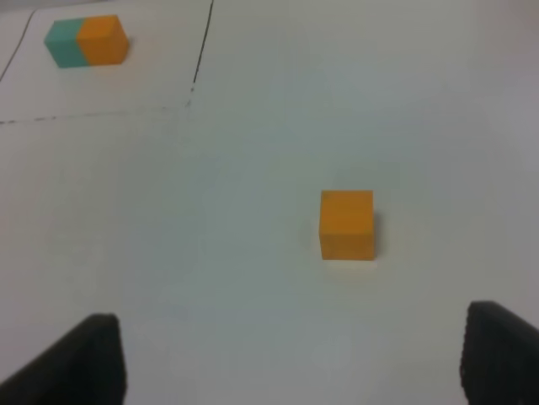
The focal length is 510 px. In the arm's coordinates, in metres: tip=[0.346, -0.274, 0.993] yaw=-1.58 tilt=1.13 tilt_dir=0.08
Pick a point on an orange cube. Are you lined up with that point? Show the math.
Orange cube: at (345, 223)
Where the gripper would land if it went straight down: below the picture
Gap right in the picture ≈ 0.026 m
Gap up in the picture ≈ 0.181 m
Picture right, in the arm's axes = (cos(yaw), sin(yaw)) = (cos(-1.58), sin(-1.58)) = (-0.009, -1.000)
Picture up, in the arm's axes = (-sin(yaw), cos(yaw)) = (1.000, -0.009)
Move = gap right * picture right + gap up * picture up = 0.026 * (-0.009, -1.000) + 0.181 * (1.000, -0.009) = (0.181, -0.028) m
Goal = tip + move = (0.346, -0.274) + (0.181, -0.028) = (0.527, -0.302) m
Distance to move = sqrt(0.181^2 + (-0.028)^2) = 0.183 m
Lined up (within 0.02 m)? 0.183 >= 0.02, so no
